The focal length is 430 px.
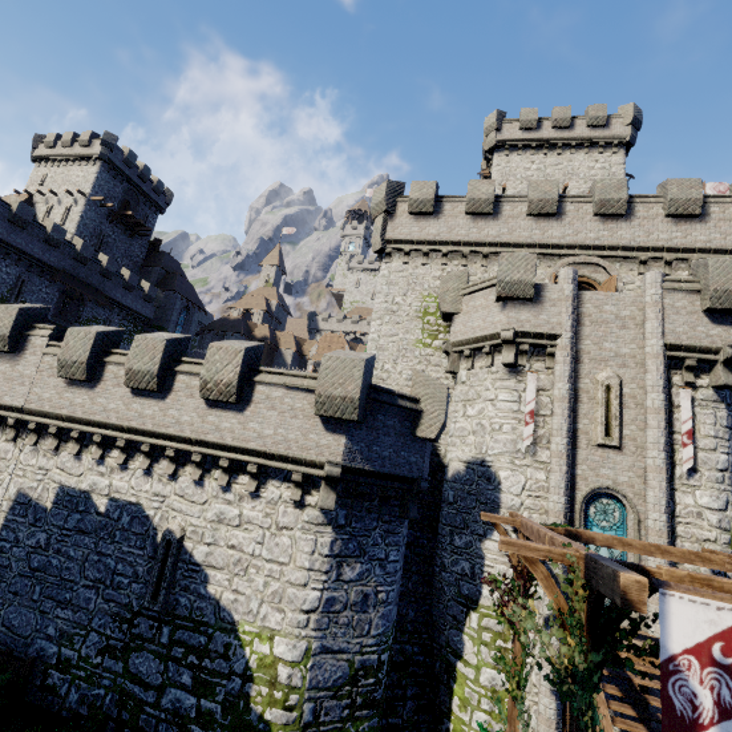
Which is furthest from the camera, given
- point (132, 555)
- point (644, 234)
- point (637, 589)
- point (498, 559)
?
point (644, 234)

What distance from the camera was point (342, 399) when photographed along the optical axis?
1237cm

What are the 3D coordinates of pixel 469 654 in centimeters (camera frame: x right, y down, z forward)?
(349, 975, 1497)

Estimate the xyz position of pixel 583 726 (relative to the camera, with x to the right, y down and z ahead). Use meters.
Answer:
(2.72, 4.50, 5.62)

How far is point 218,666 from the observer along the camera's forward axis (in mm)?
12233

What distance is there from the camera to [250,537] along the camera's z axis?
42.6ft

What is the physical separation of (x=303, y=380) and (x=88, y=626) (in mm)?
10106

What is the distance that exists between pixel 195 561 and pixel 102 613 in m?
3.42

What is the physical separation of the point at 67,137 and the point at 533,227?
52.5 m

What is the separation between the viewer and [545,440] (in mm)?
15790

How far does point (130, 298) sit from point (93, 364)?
33703 millimetres

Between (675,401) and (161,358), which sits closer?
(161,358)

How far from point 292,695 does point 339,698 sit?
143 cm

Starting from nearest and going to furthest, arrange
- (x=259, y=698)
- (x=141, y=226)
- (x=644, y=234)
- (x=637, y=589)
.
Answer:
(x=637, y=589) < (x=259, y=698) < (x=644, y=234) < (x=141, y=226)

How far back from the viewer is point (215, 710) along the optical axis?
1196cm

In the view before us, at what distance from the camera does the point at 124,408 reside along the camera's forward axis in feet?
47.5

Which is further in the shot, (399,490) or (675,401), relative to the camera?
(675,401)

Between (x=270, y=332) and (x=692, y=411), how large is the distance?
187 ft

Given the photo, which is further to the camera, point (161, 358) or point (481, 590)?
point (481, 590)

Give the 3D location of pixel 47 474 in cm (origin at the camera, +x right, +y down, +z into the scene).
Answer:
(-1139, 387, 1501)

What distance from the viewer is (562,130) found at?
112ft

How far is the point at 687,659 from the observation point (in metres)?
5.45

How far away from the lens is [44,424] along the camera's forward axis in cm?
1559
